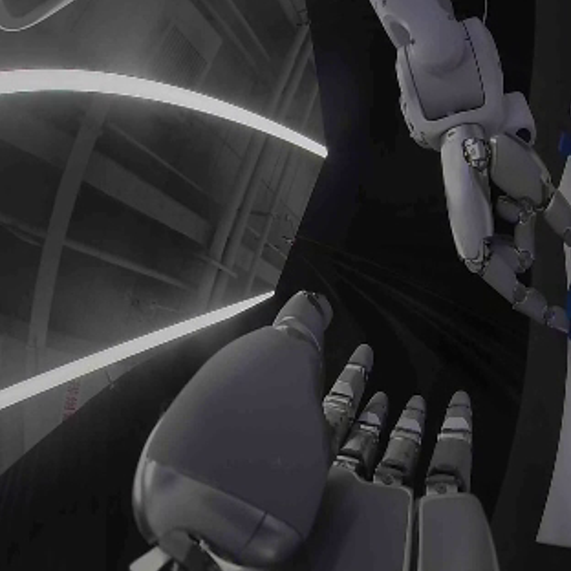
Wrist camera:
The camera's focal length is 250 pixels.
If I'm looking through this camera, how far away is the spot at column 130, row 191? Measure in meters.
1.927 m.

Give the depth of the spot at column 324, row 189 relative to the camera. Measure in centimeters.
The depth is 165.6 cm.

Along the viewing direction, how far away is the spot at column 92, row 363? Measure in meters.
The spot at column 92, row 363 sits about 1.176 m away.

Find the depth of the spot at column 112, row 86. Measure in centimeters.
The depth is 94.9 cm.

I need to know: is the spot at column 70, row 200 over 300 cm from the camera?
no

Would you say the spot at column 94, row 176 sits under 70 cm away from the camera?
no

